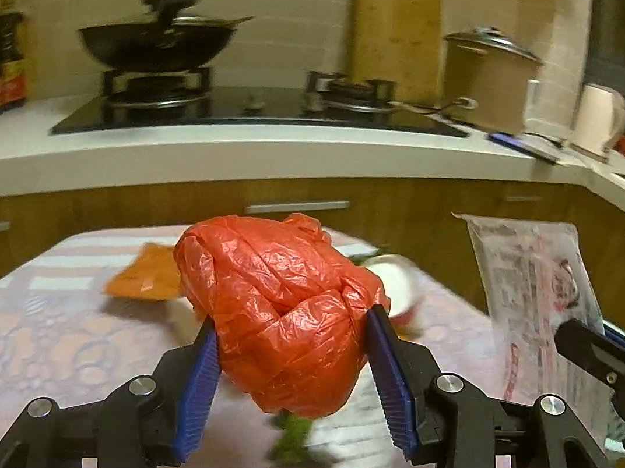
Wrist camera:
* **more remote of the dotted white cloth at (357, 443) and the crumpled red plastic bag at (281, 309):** dotted white cloth
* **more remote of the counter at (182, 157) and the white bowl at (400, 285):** counter
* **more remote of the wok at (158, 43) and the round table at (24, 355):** wok
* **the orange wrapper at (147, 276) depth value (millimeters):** 308
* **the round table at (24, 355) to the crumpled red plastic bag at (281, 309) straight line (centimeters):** 25.9
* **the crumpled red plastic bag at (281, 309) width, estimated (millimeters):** 78
